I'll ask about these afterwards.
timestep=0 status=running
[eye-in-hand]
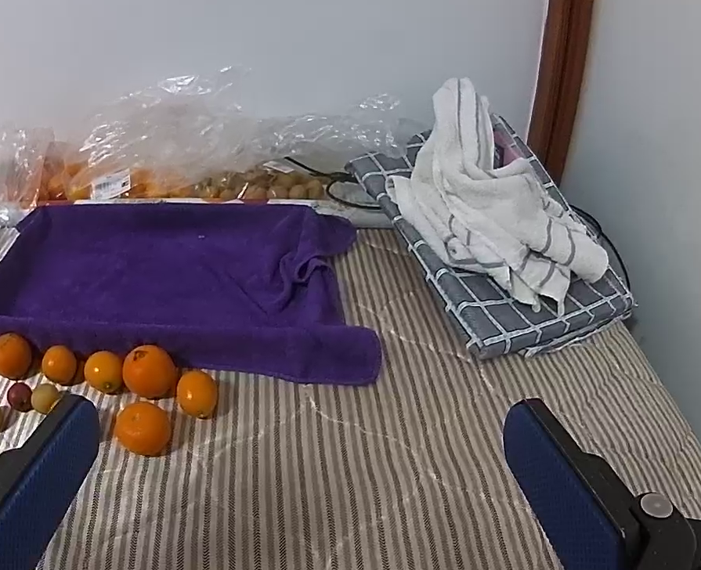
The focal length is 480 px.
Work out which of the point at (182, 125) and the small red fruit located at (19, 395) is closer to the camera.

the small red fruit located at (19, 395)

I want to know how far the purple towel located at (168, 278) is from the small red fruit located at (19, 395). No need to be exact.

~19 cm

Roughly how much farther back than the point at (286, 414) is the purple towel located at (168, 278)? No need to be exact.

~10 cm

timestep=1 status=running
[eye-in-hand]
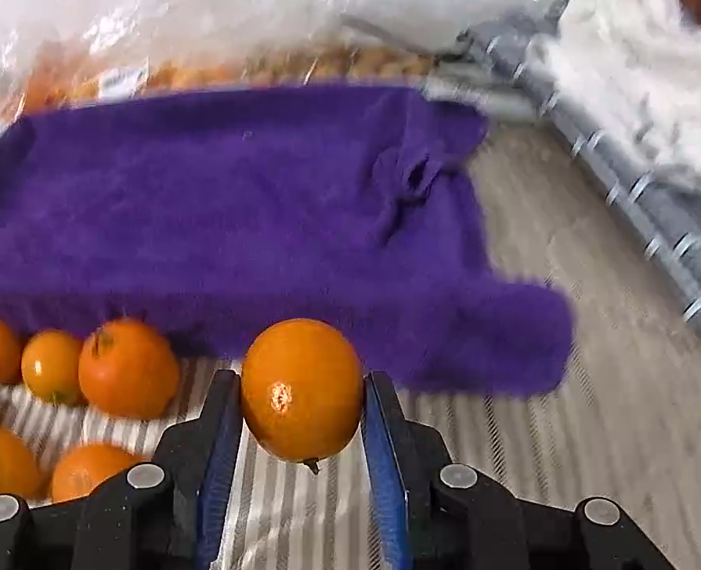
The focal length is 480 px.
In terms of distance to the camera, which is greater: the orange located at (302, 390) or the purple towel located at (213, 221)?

the purple towel

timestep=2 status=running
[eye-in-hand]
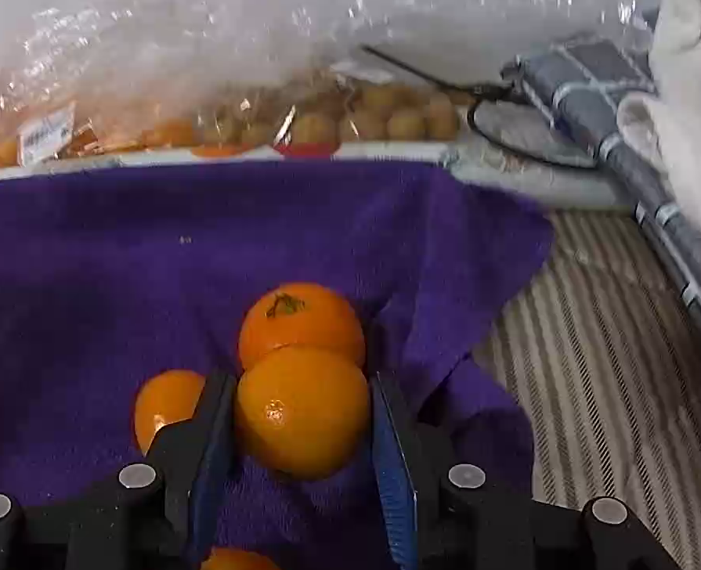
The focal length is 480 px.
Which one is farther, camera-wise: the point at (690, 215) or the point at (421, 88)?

the point at (421, 88)

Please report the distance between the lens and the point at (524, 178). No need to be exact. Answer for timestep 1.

~30 cm

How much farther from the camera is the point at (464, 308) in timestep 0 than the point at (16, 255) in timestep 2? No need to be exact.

20 cm

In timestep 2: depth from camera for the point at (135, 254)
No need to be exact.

~22 cm

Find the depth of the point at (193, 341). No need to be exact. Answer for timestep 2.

~18 cm

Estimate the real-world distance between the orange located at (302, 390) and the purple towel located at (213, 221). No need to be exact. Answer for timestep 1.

~18 cm

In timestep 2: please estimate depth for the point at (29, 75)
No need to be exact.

~26 cm

